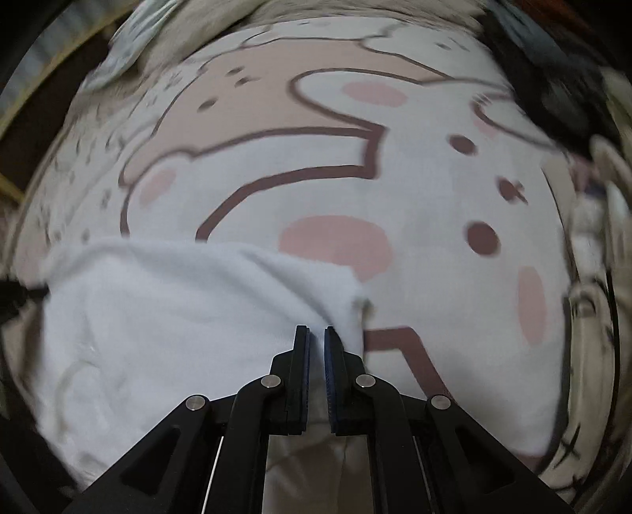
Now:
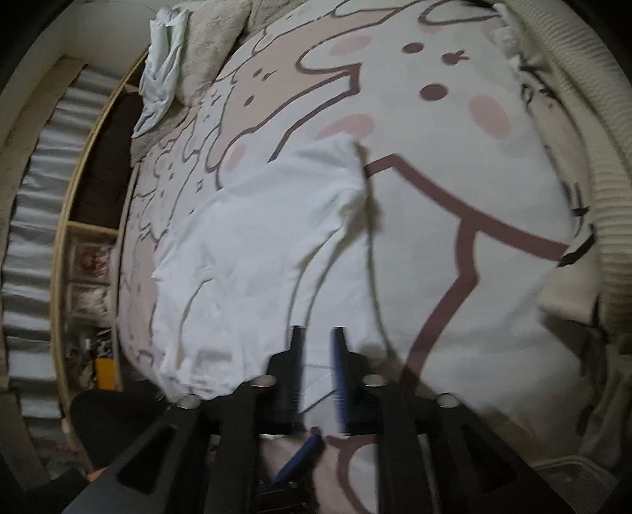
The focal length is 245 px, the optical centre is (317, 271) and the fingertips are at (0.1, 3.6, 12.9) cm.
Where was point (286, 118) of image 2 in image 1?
[248, 162]
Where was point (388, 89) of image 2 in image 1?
[423, 199]
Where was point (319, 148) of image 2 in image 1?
[295, 271]
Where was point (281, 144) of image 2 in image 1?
[226, 207]
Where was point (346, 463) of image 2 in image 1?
out of view
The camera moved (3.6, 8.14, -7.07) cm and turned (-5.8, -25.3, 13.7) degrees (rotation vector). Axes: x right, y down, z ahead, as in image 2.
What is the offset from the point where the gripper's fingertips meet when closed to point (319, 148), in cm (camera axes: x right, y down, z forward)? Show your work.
Same point in image 1: (295, 271)
Lens distortion: small
With the camera's turn undone = (295, 271) rotated by (5.8, 25.3, -13.7) degrees = (404, 237)
Disparity in y = 237 − 148 = 89 px
Pixels from centre = 237 − 271 = -34 px
Depth = (focal length × move down − pixels from centre × move ahead) ÷ disparity = (245 × 8.14 − (-34) × (-7.07)) ÷ 89 = (1994.3 − 240.38) ÷ 89 = 1753.92 ÷ 89 = 19.7 cm
Right of the camera ≈ 0.2 cm
Down from the camera ≈ -10.9 cm
Offset = (right, down, depth) − fingertips = (0.2, -10.9, 19.7) − (0.1, 3.6, 12.9) = (0.1, -14.5, 6.8) cm
Between the fingers? no
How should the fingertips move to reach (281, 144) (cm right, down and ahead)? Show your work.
Same point in image 1: (226, 207)
Lens distortion: too large to triangulate
Depth by eye ≈ 22.8 cm
Right of the camera ≈ -3.8 cm
Down from the camera ≈ -13.2 cm
Offset = (right, down, depth) − fingertips = (-3.8, -13.2, 22.8) − (0.1, 3.6, 12.9) = (-3.9, -16.8, 9.9) cm
Between the fingers? no
